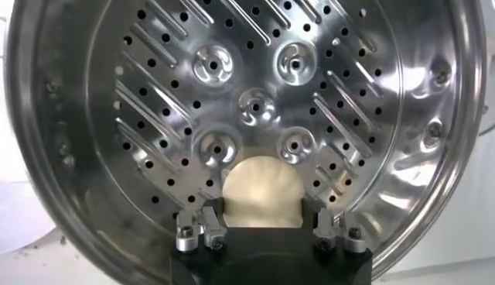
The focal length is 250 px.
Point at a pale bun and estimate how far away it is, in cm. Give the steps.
Pixel: (261, 194)
Edges: (223, 191), (304, 191)
Apparent span = 304 − 223 = 81 px
True span ≈ 7.5 cm
Depth = focal length × true span / apparent span = 250 × 7.5 / 81 = 23.1 cm
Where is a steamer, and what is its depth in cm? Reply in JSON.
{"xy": [154, 116], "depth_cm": 21.6}
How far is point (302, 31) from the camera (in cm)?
21.8
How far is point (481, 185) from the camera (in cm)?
45.3
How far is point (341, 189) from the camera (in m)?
0.252
